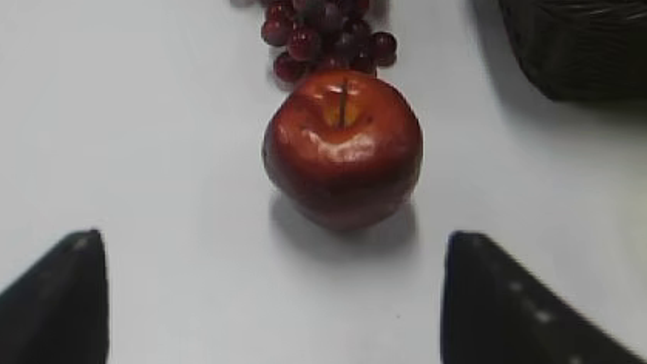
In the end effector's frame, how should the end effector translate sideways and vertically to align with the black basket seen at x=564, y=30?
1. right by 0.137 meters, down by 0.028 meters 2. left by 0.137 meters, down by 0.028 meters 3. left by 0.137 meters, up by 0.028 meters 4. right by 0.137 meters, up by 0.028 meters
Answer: 1.
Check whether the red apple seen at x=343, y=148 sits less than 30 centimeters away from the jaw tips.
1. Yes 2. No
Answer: 1.
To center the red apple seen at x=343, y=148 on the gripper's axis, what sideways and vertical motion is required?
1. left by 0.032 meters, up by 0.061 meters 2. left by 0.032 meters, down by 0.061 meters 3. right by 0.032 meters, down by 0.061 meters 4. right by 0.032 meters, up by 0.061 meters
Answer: 3.
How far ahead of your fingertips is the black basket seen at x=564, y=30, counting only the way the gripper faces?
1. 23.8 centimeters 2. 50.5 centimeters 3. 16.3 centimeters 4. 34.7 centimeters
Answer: 1.
